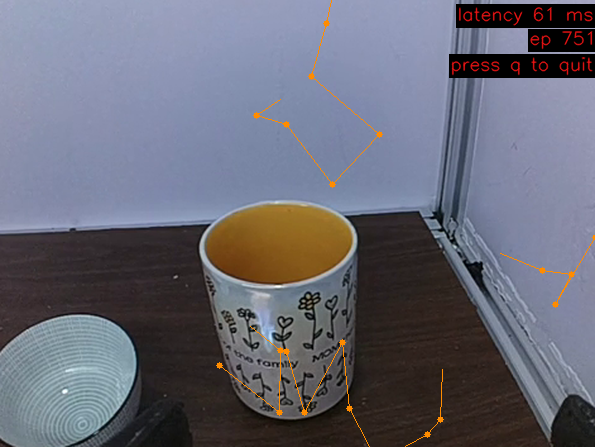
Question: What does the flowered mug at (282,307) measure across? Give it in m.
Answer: roughly 0.081 m

